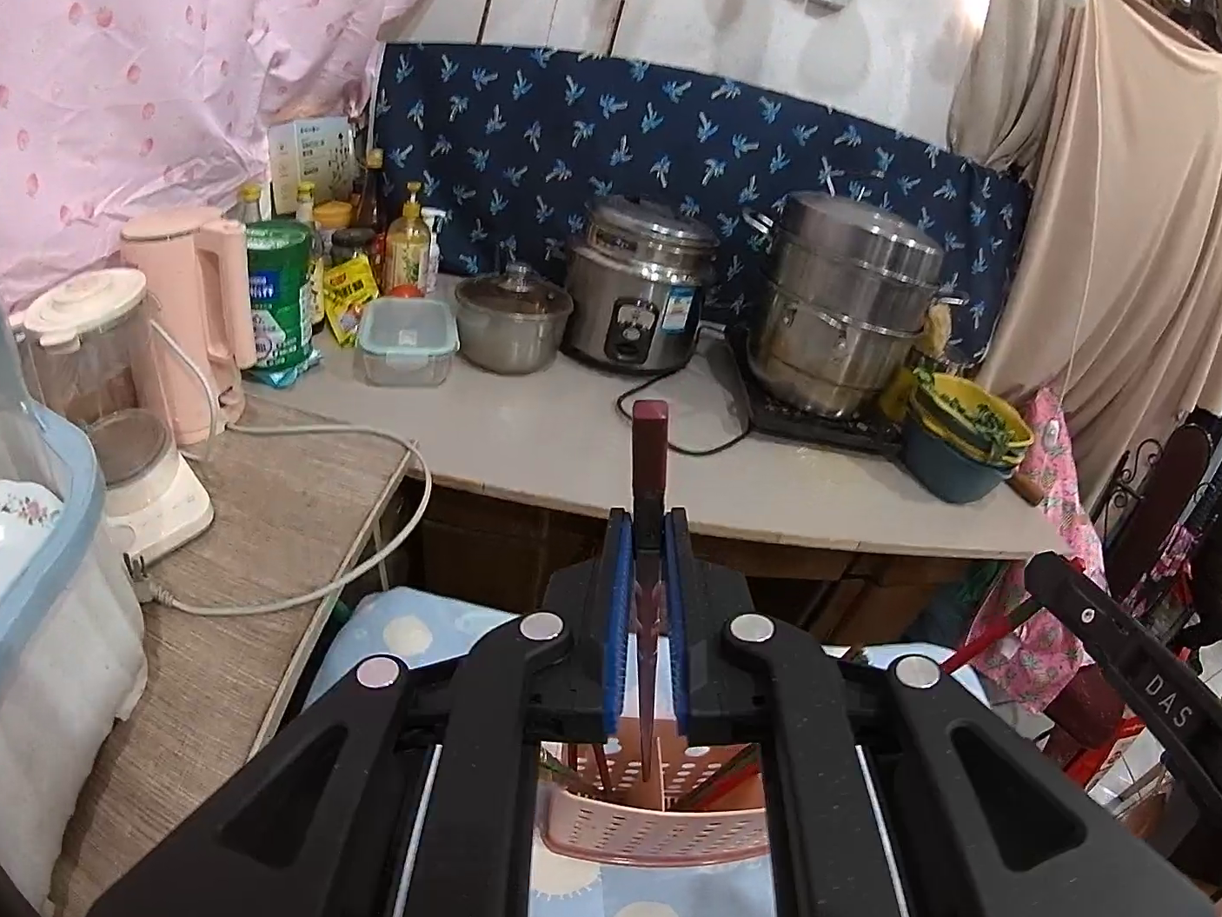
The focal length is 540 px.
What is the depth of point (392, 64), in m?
0.871
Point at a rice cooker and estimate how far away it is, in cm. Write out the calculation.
Position in the image: (638, 289)
Endpoints: (567, 274), (703, 303)
Span in pixels = √((703 - 567)² + (303 - 274)²) = 139 px
True span ≈ 22.8 cm
Distance from the camera = focal length × true span / span in pixels = 540 × 22.8 / 139 = 88.6 cm
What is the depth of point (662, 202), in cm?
102.7
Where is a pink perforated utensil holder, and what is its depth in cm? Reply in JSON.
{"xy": [647, 837], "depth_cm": 24.4}
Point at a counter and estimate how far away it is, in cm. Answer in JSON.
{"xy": [560, 437], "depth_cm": 70.0}
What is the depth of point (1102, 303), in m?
0.914
